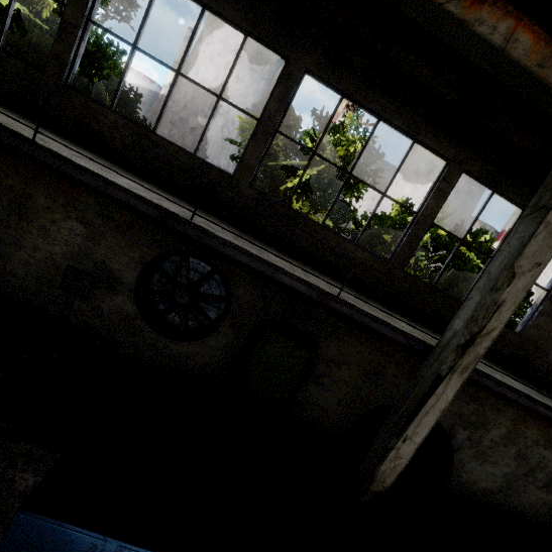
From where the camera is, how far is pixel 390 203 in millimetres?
77885

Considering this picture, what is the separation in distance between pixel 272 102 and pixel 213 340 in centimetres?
547

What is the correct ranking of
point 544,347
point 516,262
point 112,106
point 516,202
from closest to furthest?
1. point 516,262
2. point 112,106
3. point 516,202
4. point 544,347

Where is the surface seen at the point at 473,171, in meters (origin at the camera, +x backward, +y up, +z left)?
(-7.26, 2.36, -4.47)

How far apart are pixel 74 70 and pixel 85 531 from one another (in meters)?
7.90

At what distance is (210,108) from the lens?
67080 millimetres

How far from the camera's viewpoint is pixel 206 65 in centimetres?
6783

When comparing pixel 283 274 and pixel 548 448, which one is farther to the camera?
pixel 548 448

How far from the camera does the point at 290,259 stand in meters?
6.76

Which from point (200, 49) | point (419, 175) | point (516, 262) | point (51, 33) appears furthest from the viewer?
point (419, 175)

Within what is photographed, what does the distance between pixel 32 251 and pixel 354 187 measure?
10337 mm

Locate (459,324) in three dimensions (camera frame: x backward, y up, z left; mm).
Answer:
(-5025, -779, -2939)

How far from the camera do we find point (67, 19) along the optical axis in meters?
6.57

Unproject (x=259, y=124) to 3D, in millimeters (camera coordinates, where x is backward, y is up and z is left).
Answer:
(-6988, 3168, 330)

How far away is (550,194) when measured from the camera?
461 cm

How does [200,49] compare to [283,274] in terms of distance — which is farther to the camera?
[200,49]

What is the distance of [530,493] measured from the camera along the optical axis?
906 cm

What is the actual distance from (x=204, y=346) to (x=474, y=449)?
8.07 m

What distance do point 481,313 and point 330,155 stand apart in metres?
12.1

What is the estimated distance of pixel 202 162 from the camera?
23.3ft

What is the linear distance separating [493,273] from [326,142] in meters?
11.7

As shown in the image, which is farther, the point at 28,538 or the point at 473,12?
the point at 473,12

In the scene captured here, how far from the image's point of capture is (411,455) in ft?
17.0
